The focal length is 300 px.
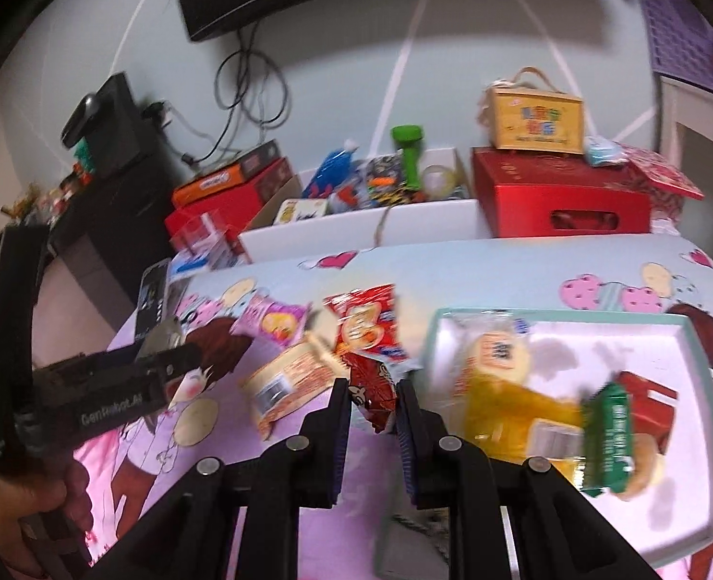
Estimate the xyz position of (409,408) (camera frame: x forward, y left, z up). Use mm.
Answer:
(93, -18, -40)

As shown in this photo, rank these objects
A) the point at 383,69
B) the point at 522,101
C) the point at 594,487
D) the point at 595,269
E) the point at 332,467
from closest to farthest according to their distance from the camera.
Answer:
1. the point at 332,467
2. the point at 594,487
3. the point at 595,269
4. the point at 522,101
5. the point at 383,69

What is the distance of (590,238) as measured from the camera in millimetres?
330

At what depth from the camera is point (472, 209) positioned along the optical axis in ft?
1.307

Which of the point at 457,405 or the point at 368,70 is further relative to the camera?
the point at 368,70

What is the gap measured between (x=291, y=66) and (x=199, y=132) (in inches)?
13.34

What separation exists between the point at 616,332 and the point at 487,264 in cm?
18.1

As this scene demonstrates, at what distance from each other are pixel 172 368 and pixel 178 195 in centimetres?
65.8

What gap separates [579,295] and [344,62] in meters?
0.655

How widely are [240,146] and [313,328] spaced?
655 mm

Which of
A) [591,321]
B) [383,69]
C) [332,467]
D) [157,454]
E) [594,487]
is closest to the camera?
[332,467]

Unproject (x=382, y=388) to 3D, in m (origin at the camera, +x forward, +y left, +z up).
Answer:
(0.110, -0.010, -0.038)

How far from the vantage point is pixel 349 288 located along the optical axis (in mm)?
366

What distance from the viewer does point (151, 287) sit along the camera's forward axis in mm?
439

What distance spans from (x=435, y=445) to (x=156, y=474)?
12.64 inches

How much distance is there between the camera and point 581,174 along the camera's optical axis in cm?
40.0

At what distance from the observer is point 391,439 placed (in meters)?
0.212

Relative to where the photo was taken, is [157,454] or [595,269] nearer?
[157,454]

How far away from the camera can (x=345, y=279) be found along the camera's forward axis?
1.252 feet

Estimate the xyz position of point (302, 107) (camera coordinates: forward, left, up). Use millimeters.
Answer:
(624, 137, 452)

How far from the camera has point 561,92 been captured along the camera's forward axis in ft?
1.314

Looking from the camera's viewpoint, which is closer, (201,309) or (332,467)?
(332,467)

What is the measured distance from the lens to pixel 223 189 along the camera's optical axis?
599 millimetres
